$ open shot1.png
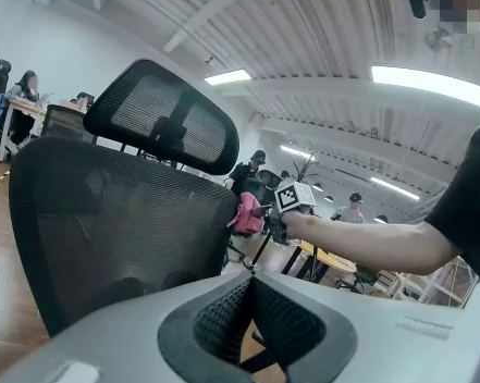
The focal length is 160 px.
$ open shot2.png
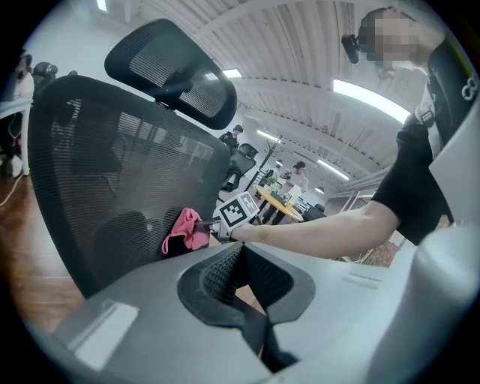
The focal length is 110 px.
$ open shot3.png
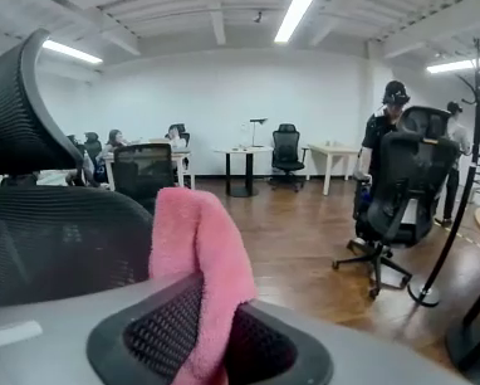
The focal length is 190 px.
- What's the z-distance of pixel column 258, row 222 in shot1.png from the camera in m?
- approximately 0.50 meters
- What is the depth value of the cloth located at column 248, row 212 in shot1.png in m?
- approximately 0.51 meters
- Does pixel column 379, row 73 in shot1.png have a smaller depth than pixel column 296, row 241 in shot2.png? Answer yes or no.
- no
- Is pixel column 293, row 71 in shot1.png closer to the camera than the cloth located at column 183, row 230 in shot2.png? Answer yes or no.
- no
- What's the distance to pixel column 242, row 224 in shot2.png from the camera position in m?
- approximately 0.26 meters
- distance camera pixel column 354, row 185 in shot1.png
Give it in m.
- approximately 4.13 meters
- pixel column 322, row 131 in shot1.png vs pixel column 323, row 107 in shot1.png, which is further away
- pixel column 322, row 131 in shot1.png
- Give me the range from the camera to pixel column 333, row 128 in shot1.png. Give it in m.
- approximately 3.27 meters
